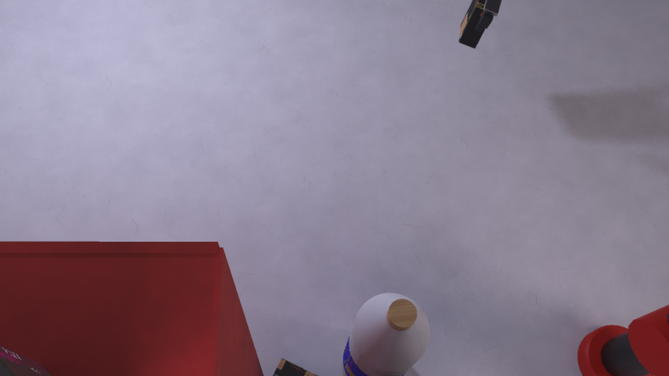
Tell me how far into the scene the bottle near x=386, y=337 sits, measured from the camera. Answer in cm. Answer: 65.4 centimeters
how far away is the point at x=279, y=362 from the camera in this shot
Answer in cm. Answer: 87.9 centimeters
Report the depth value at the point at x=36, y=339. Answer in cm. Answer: 36.1 centimeters
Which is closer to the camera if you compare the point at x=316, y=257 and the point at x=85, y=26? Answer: The point at x=316, y=257
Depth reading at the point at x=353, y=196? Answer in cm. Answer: 102.9 centimeters
